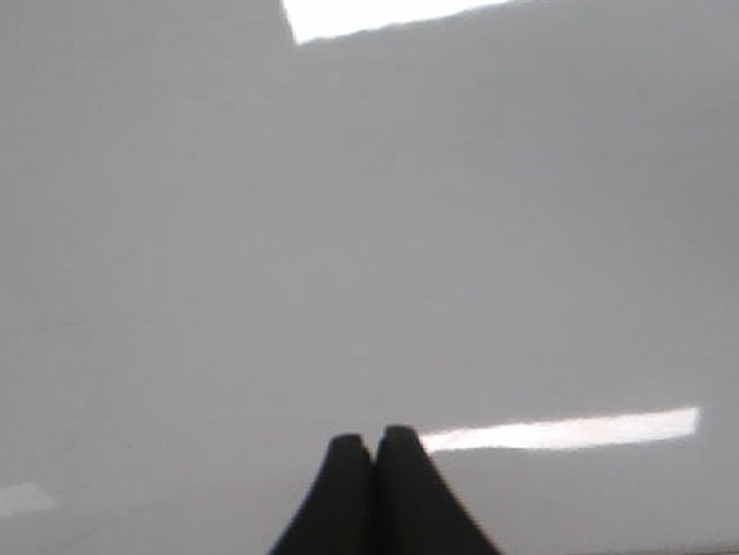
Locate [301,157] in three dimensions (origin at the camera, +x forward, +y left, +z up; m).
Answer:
(0.285, 0.024, 0.042)

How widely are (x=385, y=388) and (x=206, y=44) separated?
0.462 feet

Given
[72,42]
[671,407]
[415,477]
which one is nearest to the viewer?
[415,477]

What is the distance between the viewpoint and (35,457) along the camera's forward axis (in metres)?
0.281

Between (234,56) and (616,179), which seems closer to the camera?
(616,179)

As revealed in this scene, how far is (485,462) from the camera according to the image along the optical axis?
0.258 m

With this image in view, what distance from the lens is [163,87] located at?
29.8 cm

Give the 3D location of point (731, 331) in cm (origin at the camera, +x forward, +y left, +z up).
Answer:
(25.3, -11.2, -1.7)

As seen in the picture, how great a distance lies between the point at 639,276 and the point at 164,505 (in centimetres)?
17.1

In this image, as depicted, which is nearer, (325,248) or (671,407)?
(671,407)

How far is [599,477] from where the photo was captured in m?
0.252

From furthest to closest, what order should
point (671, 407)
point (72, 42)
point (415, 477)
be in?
1. point (72, 42)
2. point (671, 407)
3. point (415, 477)

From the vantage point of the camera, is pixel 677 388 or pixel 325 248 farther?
pixel 325 248

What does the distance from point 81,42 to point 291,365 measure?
14.6 centimetres

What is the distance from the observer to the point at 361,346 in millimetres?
270

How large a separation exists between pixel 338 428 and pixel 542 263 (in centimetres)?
8.5

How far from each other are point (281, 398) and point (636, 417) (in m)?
0.113

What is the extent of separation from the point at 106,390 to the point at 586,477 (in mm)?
161

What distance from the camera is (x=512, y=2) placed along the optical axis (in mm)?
284

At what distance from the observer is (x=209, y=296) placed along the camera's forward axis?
28.1 cm

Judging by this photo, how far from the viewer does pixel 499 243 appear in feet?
0.882

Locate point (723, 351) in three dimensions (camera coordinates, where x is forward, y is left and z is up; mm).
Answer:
(253, -109, -23)

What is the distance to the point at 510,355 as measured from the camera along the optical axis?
262 mm
